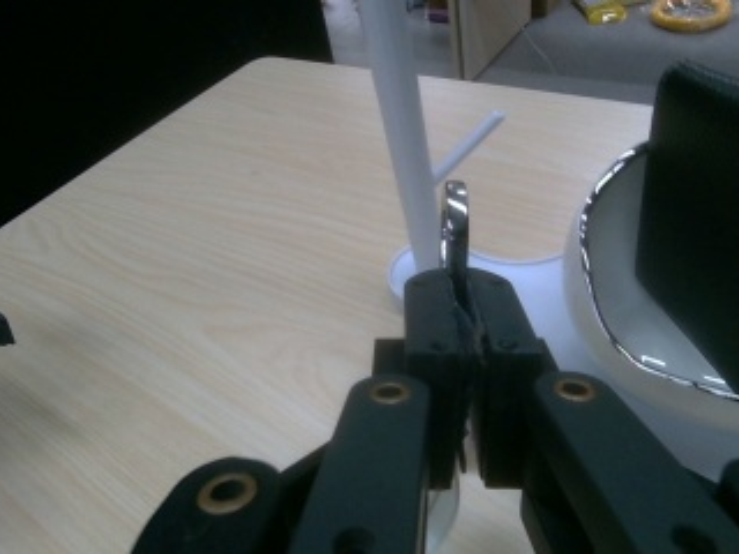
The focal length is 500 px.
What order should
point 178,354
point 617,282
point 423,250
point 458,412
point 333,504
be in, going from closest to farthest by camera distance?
1. point 333,504
2. point 458,412
3. point 617,282
4. point 423,250
5. point 178,354

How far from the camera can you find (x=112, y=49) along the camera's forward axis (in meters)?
0.96

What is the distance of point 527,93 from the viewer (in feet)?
1.54

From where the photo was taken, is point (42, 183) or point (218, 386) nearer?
point (218, 386)

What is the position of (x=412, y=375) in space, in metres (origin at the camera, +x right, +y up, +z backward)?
(0.007, -0.015, -0.079)

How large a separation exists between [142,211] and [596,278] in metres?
0.40

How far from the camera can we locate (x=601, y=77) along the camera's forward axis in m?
1.65

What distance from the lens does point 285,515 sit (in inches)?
2.31

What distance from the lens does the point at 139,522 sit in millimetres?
267

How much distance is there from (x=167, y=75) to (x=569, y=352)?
1.06m

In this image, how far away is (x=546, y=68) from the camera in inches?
69.43

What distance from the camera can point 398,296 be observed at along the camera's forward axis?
331 mm

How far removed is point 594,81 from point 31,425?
1.80 m

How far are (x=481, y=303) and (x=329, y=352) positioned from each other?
23.1cm

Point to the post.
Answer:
(398, 128)

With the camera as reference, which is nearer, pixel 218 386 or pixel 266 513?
pixel 266 513

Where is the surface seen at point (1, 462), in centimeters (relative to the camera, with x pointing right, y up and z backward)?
(-21.8, -11.1, -31.4)

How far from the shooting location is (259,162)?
48.3 centimetres
